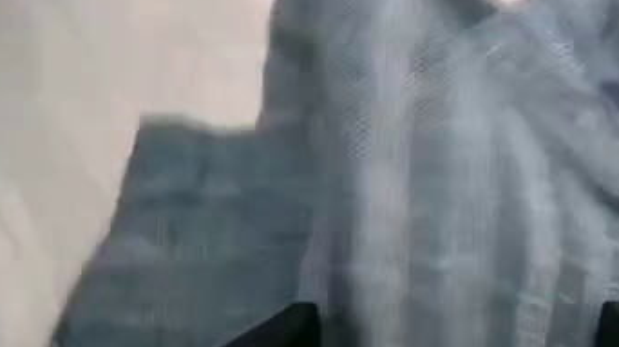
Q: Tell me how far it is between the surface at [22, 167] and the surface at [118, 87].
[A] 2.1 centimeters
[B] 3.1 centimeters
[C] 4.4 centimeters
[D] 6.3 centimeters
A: [C]
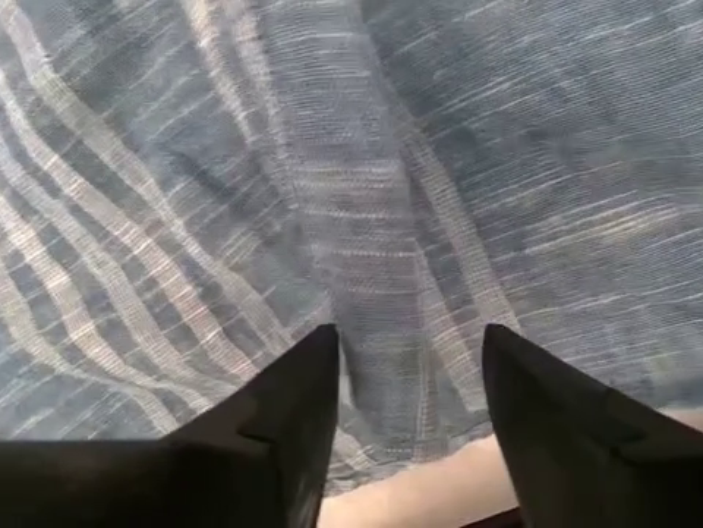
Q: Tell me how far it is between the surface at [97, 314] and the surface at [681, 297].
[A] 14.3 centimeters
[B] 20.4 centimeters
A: [B]
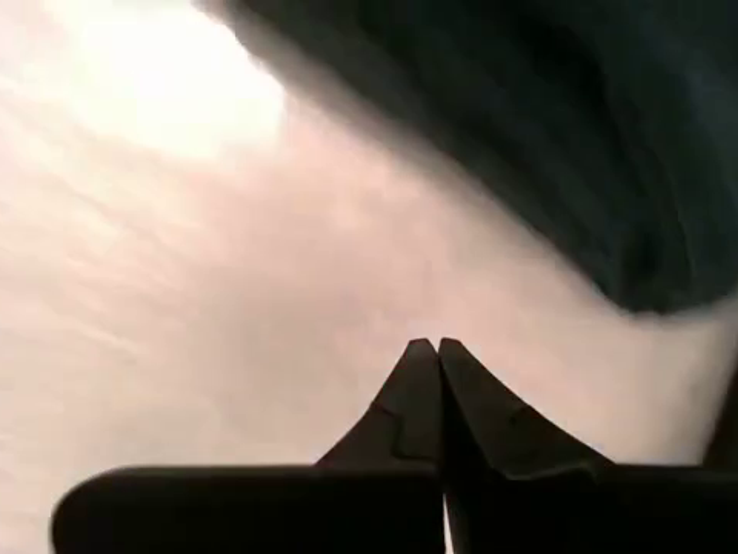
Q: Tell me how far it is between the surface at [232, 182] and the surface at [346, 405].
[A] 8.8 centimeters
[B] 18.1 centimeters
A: [A]
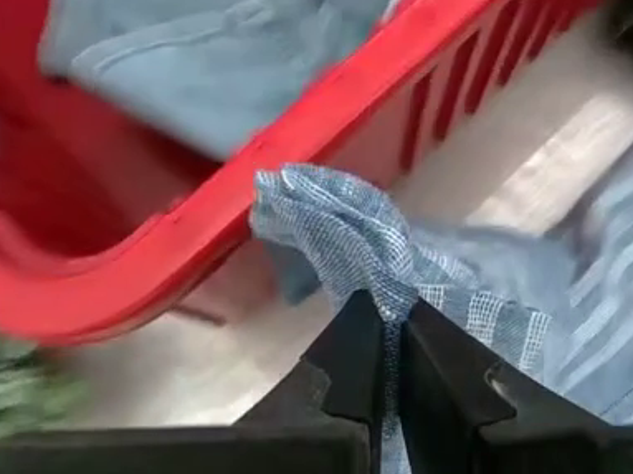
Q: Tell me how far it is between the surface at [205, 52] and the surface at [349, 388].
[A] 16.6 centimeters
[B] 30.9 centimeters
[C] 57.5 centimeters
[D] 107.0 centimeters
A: [B]
